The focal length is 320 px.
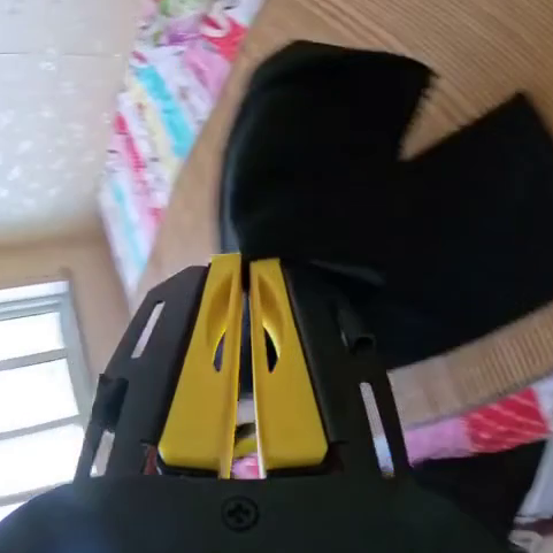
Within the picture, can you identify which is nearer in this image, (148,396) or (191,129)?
(148,396)

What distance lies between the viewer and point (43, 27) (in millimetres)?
696

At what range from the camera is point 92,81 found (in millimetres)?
985

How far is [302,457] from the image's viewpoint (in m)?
0.061

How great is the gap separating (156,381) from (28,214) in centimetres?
183.8

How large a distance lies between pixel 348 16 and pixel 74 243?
1847 millimetres

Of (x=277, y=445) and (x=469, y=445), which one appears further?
(x=469, y=445)

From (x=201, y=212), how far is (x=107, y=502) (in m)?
0.729

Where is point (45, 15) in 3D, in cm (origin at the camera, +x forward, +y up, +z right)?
(66.8, 86.8, -73.9)

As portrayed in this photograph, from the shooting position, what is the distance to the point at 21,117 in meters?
0.930

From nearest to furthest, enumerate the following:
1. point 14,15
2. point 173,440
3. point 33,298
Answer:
point 173,440 → point 14,15 → point 33,298

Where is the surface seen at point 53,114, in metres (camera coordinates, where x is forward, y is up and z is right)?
(1.009, 0.662, -0.894)

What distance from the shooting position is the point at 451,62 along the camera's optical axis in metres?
0.285

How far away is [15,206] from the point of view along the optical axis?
1.265 metres

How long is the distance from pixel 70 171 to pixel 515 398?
172.7 cm

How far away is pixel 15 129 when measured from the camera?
3.134 ft

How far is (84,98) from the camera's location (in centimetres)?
103.1

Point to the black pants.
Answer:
(424, 197)
